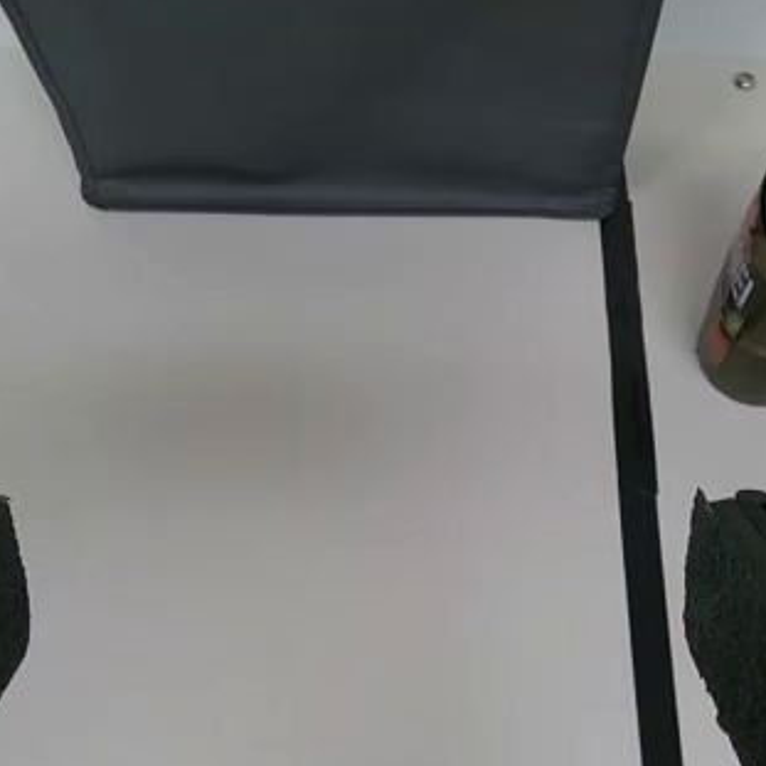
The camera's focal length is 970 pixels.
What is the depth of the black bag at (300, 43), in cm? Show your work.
Real span ≈ 29.3 cm
Opposite edges: (23, 43), (649, 43)
Span in pixels = 649 − 23 = 626 px
Distance from the camera = focal length × real span ÷ span in pixels = 970 × 29.3 ÷ 626 = 45.4 cm
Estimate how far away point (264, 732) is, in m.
0.422
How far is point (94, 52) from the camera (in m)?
0.455
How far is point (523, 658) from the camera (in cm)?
43.9
